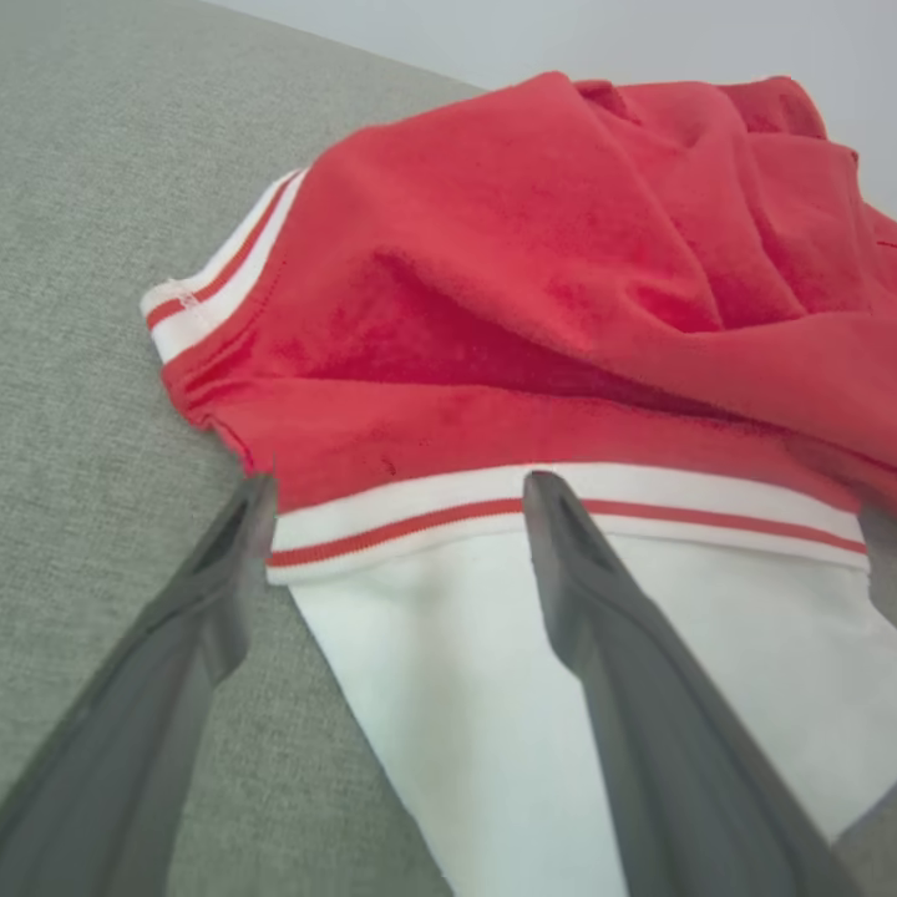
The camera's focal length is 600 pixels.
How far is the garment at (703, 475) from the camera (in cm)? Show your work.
True span ≈ 20.9 cm
Edges: (482, 96), (886, 788)
Span in the image = √((886 - 482)² + (788 - 96)²) = 801 px
Depth = focal length · true span / span in the image = 600 · 20.9 / 801 = 15.7 cm
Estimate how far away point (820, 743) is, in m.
0.141
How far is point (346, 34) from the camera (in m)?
0.521
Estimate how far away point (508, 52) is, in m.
0.522
